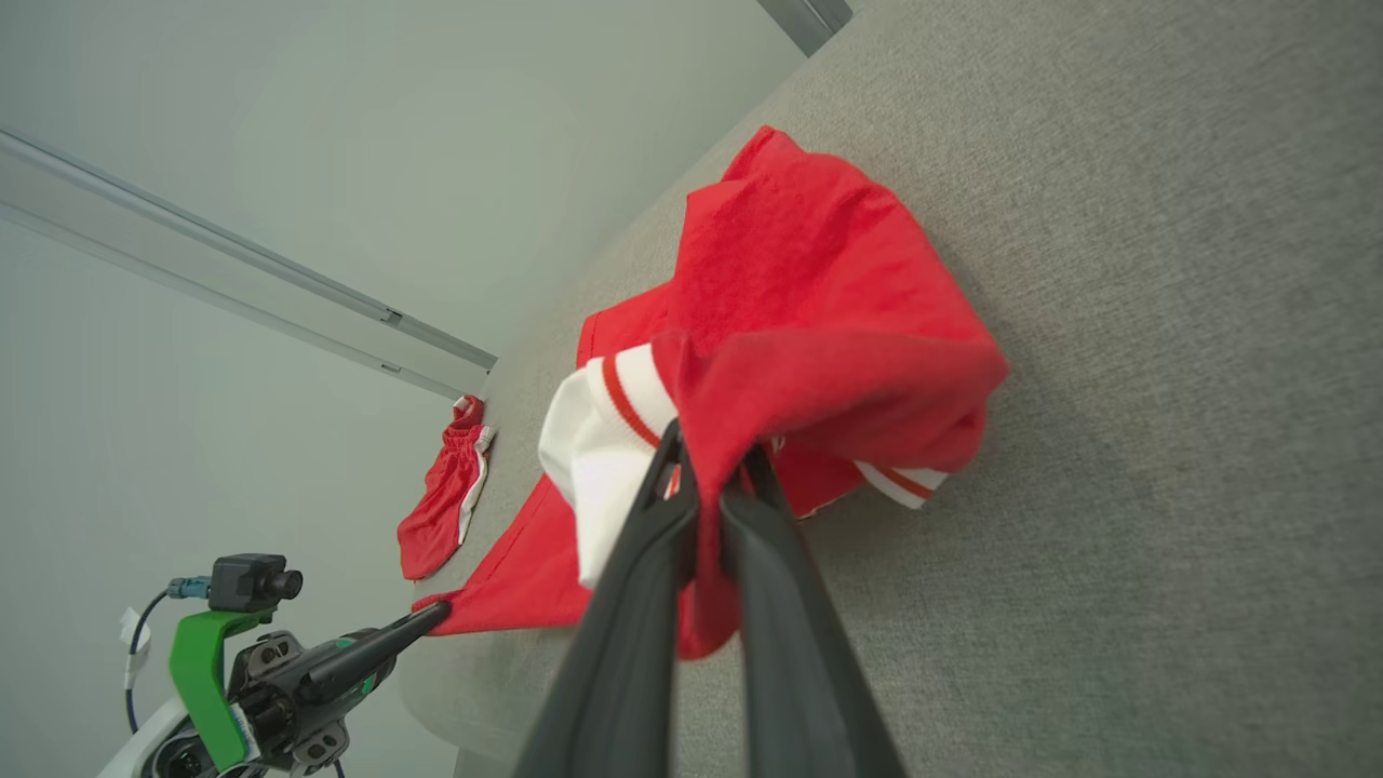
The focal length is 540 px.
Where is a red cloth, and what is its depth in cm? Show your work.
Location: (434, 525)
Edge pixels: (409, 579), (481, 422)
Size in pixels = √((481 − 409)² + (579 − 422)²) = 173 px
Real size ≈ 18.4 cm
Depth = focal length × real size ÷ size in pixels = 540 × 18.4 ÷ 173 = 57.4 cm
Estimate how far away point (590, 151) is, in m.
0.741
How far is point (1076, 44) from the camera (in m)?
0.213
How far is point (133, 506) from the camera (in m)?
0.724
